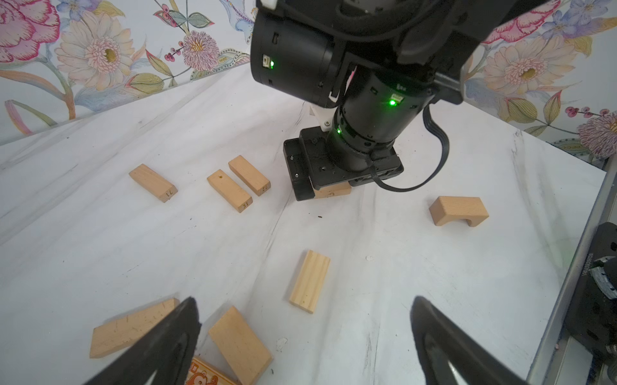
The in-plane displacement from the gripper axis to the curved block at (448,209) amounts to 19.7 cm right and 6.9 cm down.
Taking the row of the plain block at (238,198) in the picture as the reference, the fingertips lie below it.
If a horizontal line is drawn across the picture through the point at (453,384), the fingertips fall above it.
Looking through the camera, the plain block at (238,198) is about 31.0 cm away.
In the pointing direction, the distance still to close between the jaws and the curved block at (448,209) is 18.5 cm.
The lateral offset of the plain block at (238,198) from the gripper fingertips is 9.2 cm left.
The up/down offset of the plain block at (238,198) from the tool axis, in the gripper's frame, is 6.5 cm down.
